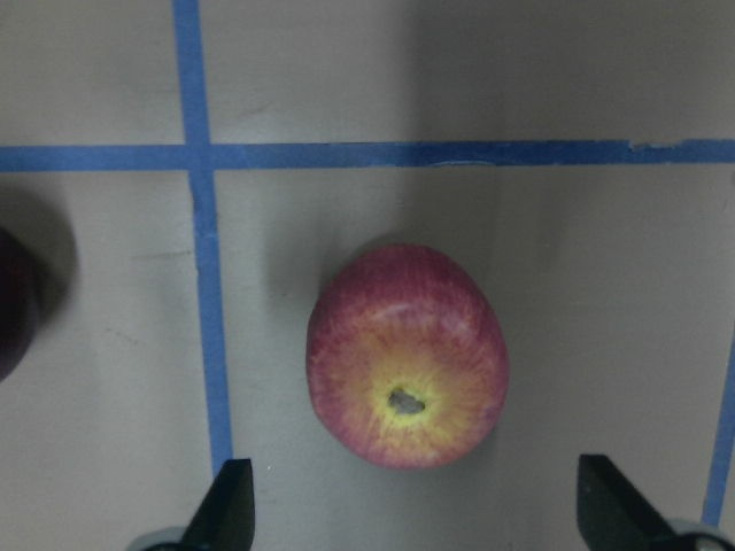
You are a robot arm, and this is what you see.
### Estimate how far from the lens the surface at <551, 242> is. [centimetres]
22.3 cm

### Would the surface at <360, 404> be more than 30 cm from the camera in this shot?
no

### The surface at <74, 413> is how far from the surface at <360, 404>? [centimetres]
13.8 cm

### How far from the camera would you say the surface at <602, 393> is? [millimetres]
242 mm

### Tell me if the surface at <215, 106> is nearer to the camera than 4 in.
no

